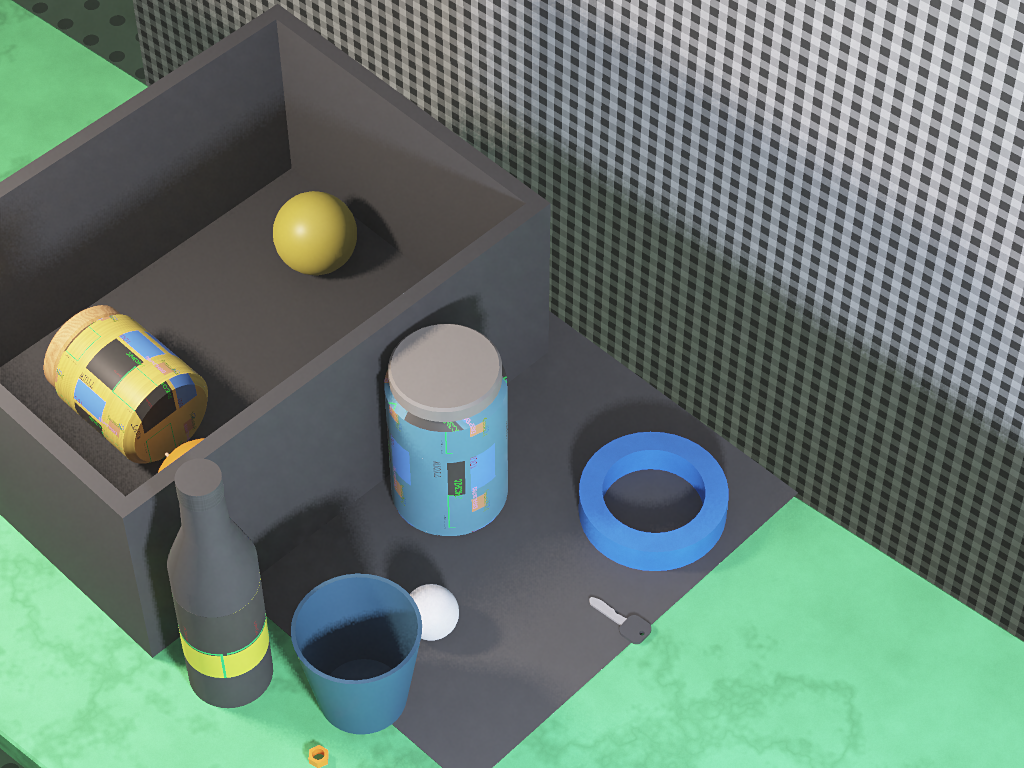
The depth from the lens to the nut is 6 feet.
